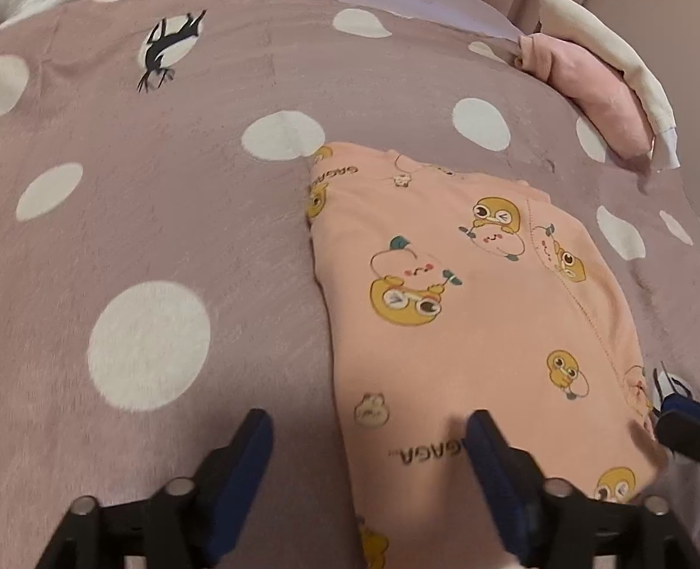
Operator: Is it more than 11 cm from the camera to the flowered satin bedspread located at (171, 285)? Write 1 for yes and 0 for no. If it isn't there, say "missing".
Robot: missing
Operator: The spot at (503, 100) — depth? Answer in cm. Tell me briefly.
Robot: Depth: 34.4 cm.
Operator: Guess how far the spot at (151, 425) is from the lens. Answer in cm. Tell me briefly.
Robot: 12.8 cm.
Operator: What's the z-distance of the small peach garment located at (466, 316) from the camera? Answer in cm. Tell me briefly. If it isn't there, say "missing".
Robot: Close to 16.0 cm.
